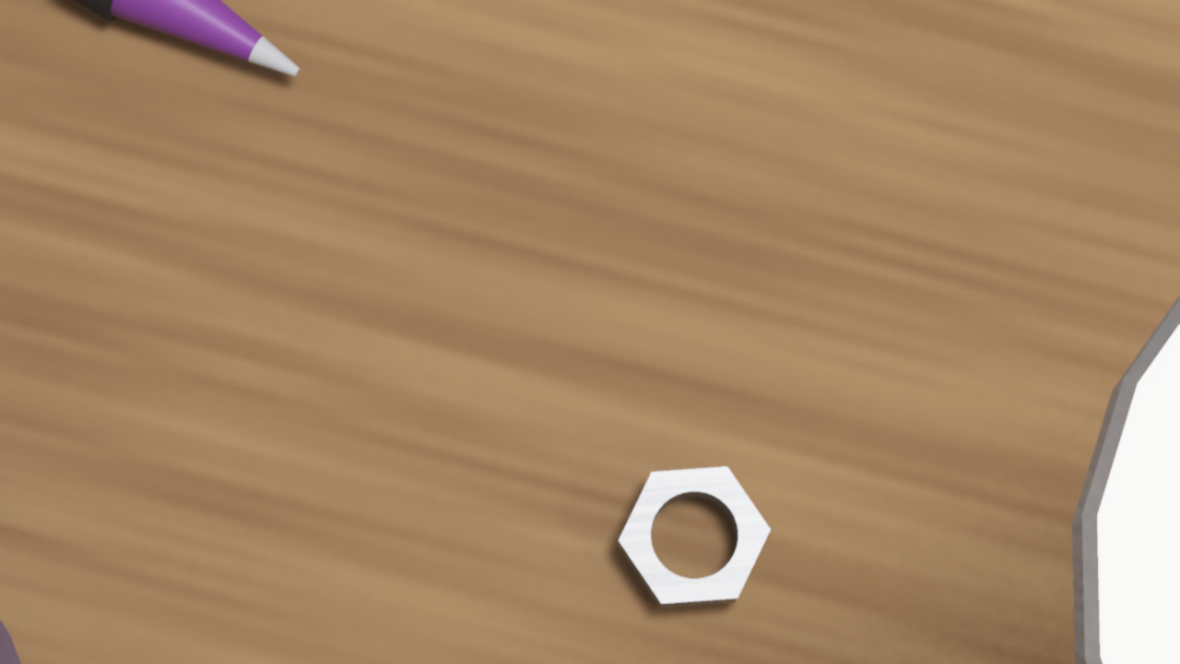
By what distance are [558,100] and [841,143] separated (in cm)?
4.3

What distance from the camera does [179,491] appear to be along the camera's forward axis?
598 mm

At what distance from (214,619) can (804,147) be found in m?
0.11

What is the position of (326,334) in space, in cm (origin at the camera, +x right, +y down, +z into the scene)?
(-3.9, 0.0, 60.1)

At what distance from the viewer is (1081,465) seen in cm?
59.8

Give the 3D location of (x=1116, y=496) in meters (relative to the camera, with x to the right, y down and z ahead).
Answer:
(0.038, 0.012, 0.287)

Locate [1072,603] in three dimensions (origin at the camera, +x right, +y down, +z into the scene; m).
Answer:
(0.072, 0.040, 0.595)

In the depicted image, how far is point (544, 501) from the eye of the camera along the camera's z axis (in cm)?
59.8

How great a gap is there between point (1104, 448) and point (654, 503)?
301mm

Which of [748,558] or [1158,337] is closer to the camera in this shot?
[1158,337]

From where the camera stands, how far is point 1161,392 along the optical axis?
28.8 centimetres

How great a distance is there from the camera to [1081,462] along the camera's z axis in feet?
1.96

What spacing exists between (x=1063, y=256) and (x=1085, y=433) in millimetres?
27

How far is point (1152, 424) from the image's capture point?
0.29 metres

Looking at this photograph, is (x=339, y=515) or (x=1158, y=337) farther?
(x=339, y=515)

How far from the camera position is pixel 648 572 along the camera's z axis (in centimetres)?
58.6

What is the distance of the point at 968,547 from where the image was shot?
0.60m

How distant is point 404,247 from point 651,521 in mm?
57

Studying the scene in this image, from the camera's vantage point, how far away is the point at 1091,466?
11.49 inches

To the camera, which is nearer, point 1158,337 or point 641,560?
point 1158,337

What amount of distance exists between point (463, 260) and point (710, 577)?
6.2cm
